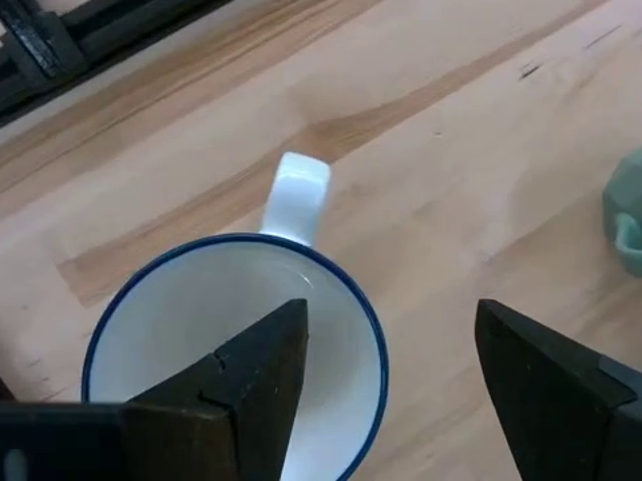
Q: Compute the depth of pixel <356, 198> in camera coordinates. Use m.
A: 0.228
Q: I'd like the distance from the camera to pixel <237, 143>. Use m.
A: 0.225
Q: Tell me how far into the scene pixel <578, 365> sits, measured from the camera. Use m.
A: 0.067
